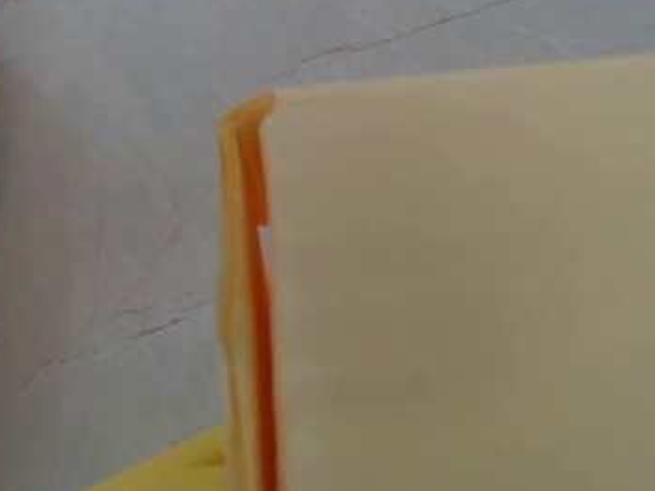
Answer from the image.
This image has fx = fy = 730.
Q: Quick one: depth of the surface at x=160, y=371?
A: The distance between the lens and the surface at x=160, y=371 is 136 millimeters.
Q: Estimate the real-world distance between the surface at x=62, y=350 and the surface at x=160, y=371.
A: The distance separating the surface at x=62, y=350 and the surface at x=160, y=371 is roughly 19 millimeters.
Q: how far away is the surface at x=242, y=39 from the surface at x=449, y=66
A: The segment joining the surface at x=449, y=66 and the surface at x=242, y=39 has a length of 43 millimeters.
Q: what is distance of the surface at x=62, y=350 to the camera
A: The range from the camera to the surface at x=62, y=350 is 137 millimeters.
Q: What is the depth value of the surface at x=449, y=66?
A: The camera depth at the surface at x=449, y=66 is 150 millimeters.
